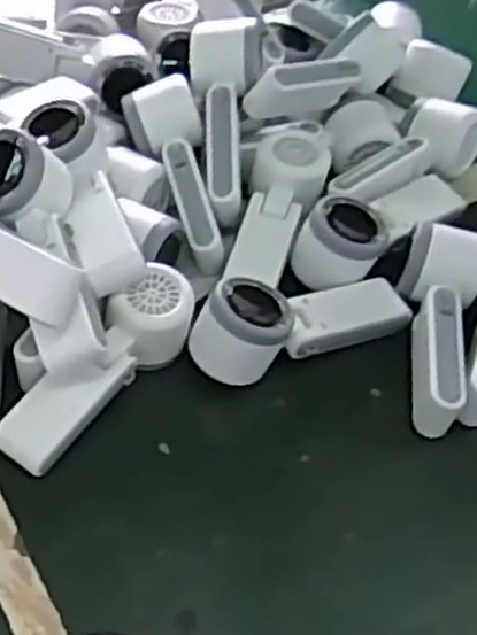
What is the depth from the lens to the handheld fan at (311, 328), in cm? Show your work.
Edge pixels: (189, 355), (387, 282)
True span across the line of sight: about 14.5 cm
Apparent span = sqrt((387 - 189)^2 + (355 - 282)^2) = 211 px
Focal length: about 890 px
Distance = focal length * true span / apparent span = 890 * 14.5 / 211 = 61.2 cm
